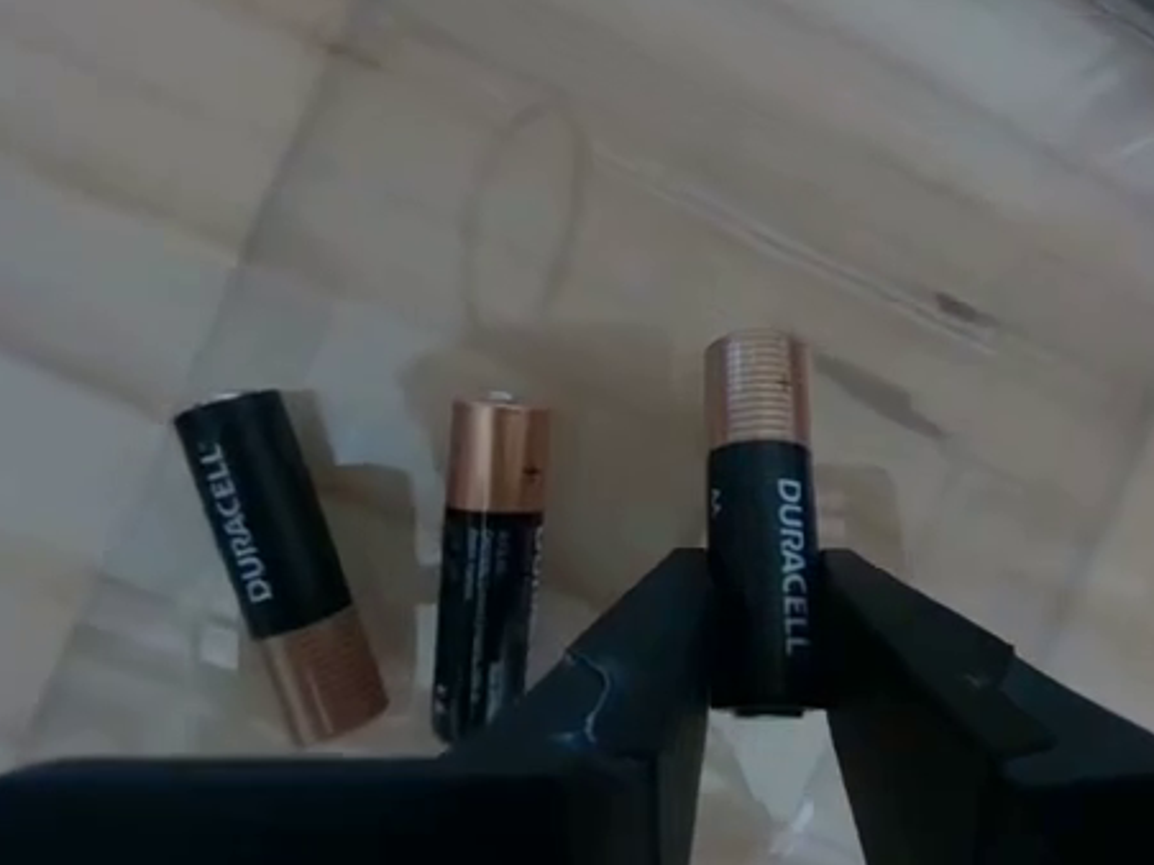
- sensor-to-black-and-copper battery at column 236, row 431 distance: 110 millimeters
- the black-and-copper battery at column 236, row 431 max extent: 49 millimeters
